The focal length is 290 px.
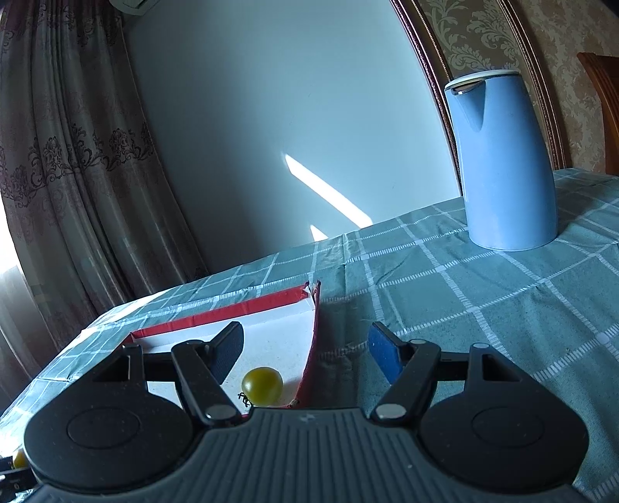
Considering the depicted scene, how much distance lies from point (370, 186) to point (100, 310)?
3.662 ft

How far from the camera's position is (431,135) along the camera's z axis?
84.4cm

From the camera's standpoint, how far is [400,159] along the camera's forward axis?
3.039ft

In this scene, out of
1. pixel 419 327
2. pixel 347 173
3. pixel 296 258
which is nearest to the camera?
pixel 419 327

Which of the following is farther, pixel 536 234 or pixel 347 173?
pixel 347 173

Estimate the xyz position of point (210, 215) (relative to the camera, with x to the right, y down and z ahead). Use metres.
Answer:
(-0.452, -0.200, 1.301)

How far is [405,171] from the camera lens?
0.938 metres

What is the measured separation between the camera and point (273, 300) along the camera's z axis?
0.362 metres

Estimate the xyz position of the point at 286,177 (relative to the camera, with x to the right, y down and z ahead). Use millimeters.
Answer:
(-80, -320, 1110)

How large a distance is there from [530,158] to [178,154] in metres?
1.361

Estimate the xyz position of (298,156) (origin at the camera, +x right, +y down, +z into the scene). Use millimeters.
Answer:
(-33, -388, 1058)

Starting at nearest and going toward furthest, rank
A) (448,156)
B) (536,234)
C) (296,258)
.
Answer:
(536,234), (296,258), (448,156)

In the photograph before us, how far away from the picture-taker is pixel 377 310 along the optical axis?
308 mm

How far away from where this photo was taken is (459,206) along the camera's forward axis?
0.529 m

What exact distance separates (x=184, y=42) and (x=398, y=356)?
1.489 m

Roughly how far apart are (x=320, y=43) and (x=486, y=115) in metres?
0.854

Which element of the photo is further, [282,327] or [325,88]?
[325,88]

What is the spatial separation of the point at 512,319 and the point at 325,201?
943mm

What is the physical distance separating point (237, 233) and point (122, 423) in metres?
1.291

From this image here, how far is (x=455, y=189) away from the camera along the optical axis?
0.890m

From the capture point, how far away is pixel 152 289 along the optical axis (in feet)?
3.544

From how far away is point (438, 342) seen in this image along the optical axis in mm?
225

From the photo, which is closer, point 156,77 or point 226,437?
point 226,437
